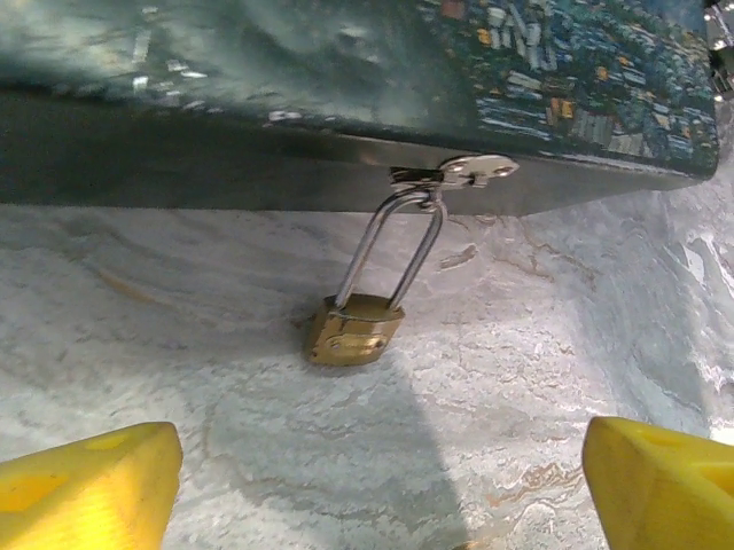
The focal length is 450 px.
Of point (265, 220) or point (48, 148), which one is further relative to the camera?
point (265, 220)

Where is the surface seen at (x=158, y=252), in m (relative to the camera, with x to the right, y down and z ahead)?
(-0.068, -0.007, 0.143)

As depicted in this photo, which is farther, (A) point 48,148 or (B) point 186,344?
(B) point 186,344

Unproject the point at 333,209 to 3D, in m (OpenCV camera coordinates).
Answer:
(-0.015, -0.025, 0.171)

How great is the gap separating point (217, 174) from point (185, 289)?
0.05 m

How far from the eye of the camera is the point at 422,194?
127mm

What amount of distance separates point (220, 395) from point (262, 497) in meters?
0.04

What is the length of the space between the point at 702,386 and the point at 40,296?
1.313 feet

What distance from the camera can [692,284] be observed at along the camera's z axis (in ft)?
1.08

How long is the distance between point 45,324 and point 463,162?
0.12 metres

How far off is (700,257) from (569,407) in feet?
0.63

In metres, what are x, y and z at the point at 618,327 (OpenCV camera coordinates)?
(0.152, 0.032, 0.276)

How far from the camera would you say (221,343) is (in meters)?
0.15

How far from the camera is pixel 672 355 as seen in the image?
308 mm

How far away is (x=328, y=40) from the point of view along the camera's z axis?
8.3cm

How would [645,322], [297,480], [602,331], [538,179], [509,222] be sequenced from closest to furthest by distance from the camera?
[538,179] → [297,480] → [509,222] → [602,331] → [645,322]

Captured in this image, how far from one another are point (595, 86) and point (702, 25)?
0.268 ft

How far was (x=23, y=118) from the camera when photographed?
0.07m

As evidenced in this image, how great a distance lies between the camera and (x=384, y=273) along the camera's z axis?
188 mm

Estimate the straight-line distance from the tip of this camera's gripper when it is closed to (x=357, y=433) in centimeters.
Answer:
8.7

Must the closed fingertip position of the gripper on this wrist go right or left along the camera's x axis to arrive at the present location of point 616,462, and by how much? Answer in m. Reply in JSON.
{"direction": "right", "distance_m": 0.043}

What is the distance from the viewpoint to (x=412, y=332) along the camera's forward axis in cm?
19.3

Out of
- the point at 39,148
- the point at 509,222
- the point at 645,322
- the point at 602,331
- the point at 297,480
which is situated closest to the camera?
the point at 39,148

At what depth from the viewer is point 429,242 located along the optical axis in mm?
144

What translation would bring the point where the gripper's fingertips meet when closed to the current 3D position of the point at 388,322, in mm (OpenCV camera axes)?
(4, -19, 64)

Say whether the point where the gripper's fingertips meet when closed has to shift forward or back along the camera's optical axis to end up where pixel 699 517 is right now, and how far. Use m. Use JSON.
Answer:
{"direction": "back", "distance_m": 0.032}

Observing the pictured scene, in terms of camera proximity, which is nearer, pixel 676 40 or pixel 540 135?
pixel 540 135
